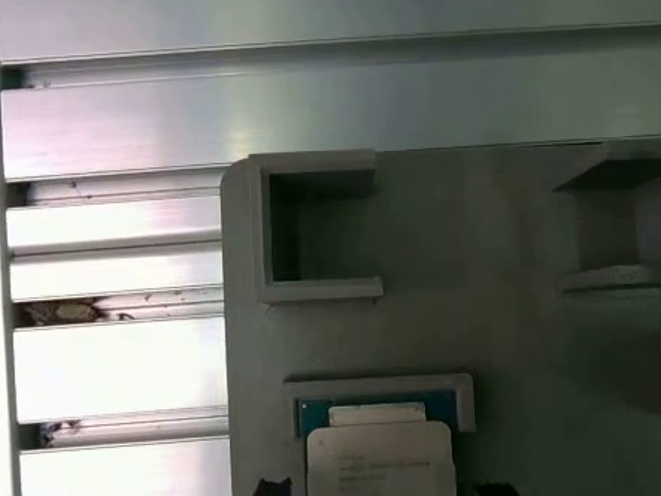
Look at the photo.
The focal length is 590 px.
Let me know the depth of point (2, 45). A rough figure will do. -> 20 centimetres
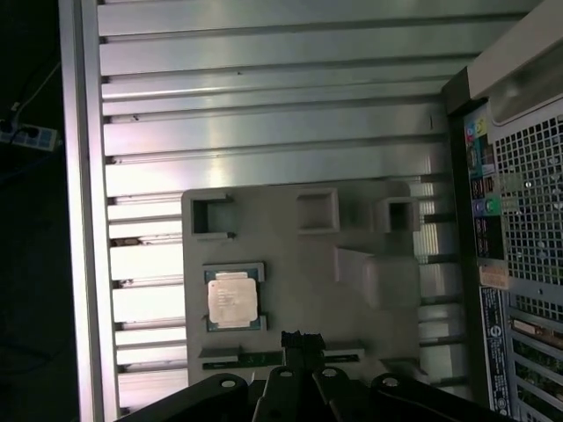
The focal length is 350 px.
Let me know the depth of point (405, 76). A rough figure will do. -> 34 centimetres
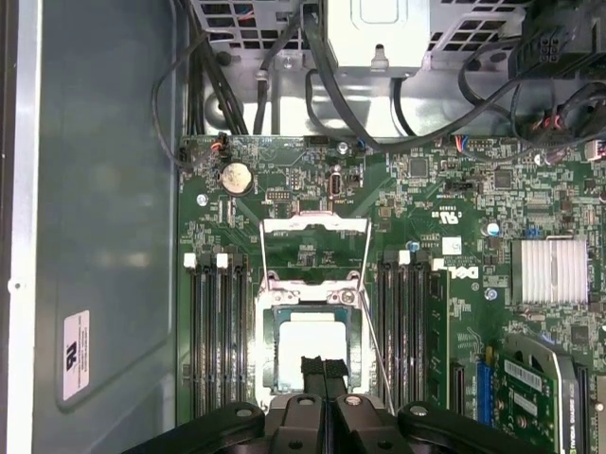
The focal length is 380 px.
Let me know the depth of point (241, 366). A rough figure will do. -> 25 centimetres
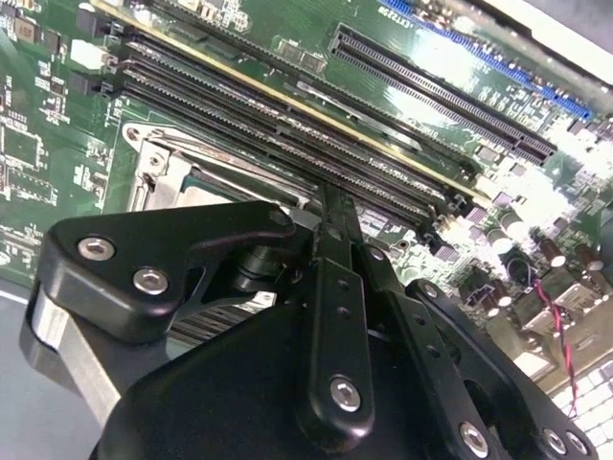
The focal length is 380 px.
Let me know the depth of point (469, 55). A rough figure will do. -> 13 centimetres
